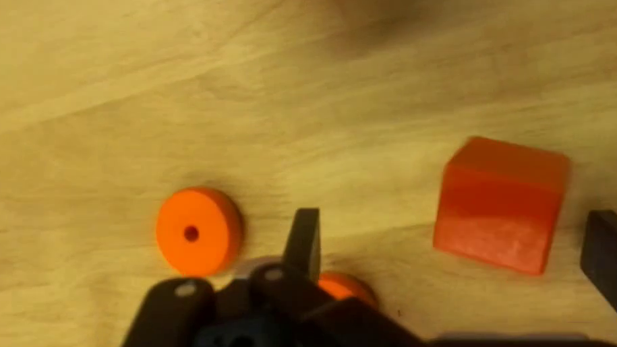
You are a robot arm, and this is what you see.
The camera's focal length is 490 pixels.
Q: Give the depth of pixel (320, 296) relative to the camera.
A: 10.6 centimetres
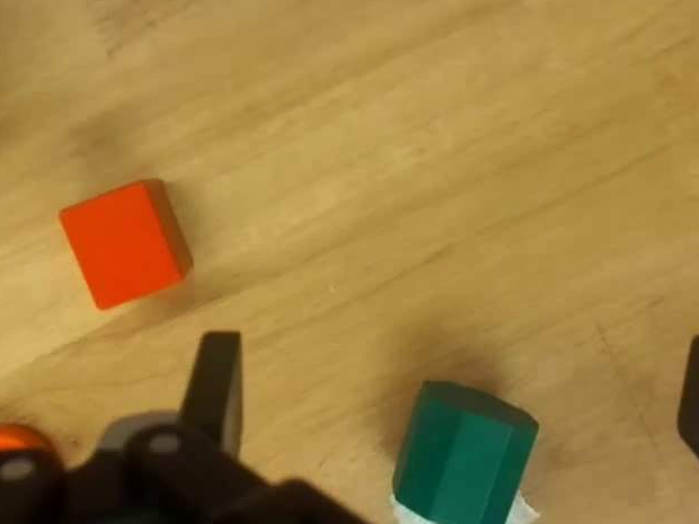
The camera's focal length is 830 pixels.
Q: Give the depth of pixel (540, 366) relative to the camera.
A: 29.3 centimetres
